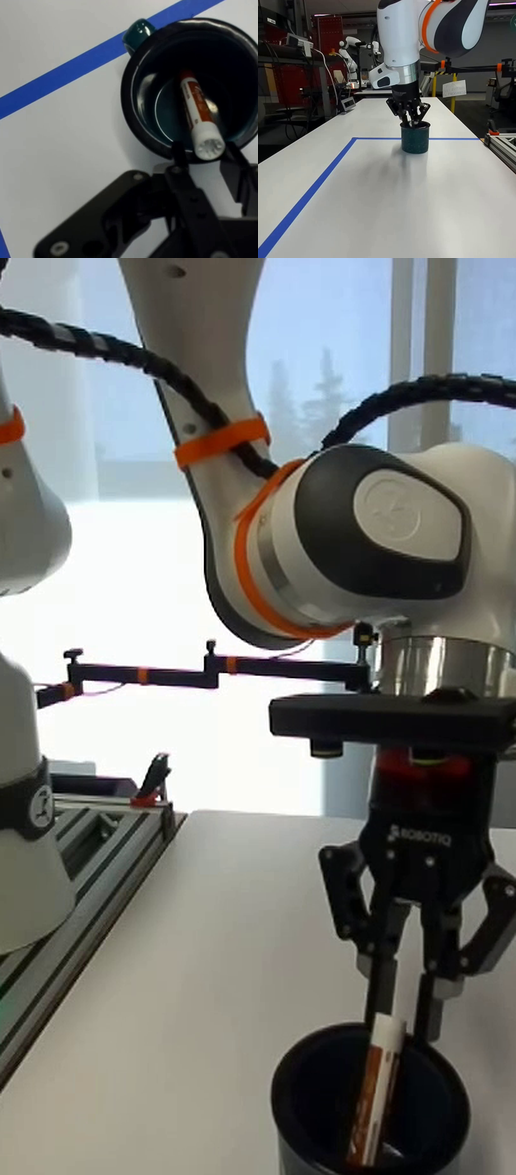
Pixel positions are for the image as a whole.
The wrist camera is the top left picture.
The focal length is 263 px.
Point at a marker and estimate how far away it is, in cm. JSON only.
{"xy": [198, 103], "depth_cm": 18.9}
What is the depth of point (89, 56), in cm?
28.9
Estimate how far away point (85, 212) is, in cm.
9.6
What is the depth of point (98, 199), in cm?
10.4
